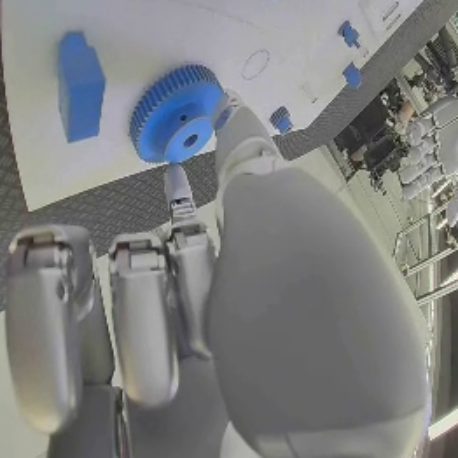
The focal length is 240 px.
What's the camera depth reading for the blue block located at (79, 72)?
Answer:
2.1 inches
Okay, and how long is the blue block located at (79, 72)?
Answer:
1.2 inches
